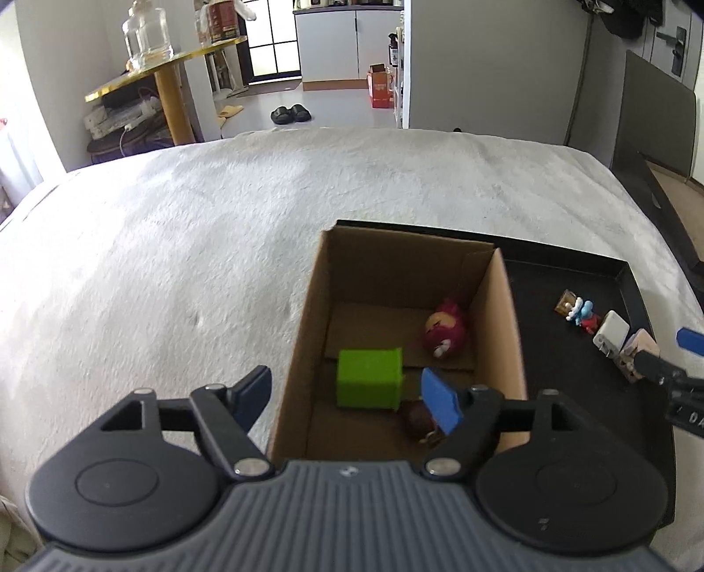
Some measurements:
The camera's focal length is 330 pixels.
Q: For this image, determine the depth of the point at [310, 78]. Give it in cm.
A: About 240.1 centimeters.
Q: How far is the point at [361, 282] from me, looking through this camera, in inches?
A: About 12.4 inches.
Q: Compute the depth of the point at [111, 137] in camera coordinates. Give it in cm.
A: About 109.0 centimeters.
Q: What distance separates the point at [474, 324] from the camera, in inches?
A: About 11.8 inches.
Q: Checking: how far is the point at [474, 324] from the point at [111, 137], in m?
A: About 1.620 meters.
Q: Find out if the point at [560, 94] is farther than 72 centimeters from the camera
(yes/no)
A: Yes.
